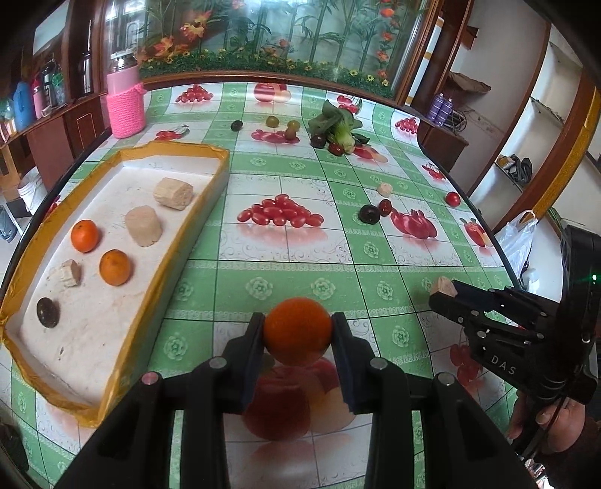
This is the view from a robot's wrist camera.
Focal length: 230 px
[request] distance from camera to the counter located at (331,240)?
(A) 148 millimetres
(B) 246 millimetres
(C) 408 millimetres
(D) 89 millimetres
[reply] B
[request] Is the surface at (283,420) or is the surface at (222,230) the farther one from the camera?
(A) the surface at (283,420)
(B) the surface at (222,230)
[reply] B
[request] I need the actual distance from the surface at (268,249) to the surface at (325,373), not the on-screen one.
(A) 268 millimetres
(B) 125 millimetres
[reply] B
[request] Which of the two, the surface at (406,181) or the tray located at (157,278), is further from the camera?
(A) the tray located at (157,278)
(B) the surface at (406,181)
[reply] B
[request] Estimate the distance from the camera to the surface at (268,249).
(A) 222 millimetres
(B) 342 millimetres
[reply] A
